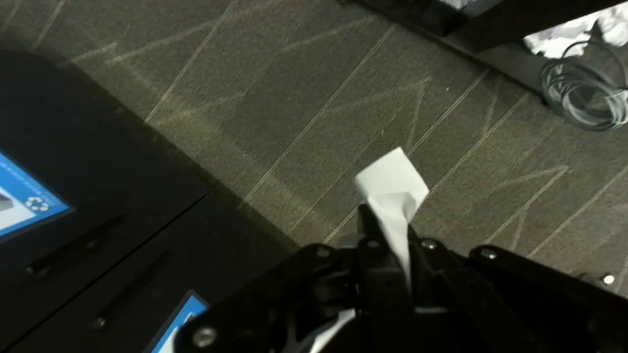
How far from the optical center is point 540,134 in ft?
2.82

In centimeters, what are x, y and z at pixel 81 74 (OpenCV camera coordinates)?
(-56.2, -25.1, 86.5)

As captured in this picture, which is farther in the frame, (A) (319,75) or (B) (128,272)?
(A) (319,75)

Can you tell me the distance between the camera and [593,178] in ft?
2.90

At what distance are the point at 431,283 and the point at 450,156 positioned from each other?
83.2 centimetres

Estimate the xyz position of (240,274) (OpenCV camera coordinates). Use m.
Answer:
(-0.129, 0.165, 0.620)

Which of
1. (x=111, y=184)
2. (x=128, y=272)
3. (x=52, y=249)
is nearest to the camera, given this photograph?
(x=52, y=249)

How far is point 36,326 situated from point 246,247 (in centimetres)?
40.1

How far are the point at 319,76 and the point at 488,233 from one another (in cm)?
58.5

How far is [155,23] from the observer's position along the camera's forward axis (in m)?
0.83

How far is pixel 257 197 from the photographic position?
2.990 ft

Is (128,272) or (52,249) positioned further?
(128,272)

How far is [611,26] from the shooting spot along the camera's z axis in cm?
73.6

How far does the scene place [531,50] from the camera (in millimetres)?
771

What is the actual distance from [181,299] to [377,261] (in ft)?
1.42

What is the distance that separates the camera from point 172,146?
90.1cm

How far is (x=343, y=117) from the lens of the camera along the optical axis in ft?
2.84

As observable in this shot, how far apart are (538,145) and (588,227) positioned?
0.26m

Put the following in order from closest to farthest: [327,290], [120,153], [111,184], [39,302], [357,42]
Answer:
1. [327,290]
2. [39,302]
3. [111,184]
4. [120,153]
5. [357,42]

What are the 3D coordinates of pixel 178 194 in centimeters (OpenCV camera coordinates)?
(-26.2, 3.0, 69.0)

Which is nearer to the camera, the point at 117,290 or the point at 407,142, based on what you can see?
the point at 117,290

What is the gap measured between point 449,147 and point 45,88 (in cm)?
85.4

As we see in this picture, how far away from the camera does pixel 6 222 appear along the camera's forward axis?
0.38 meters
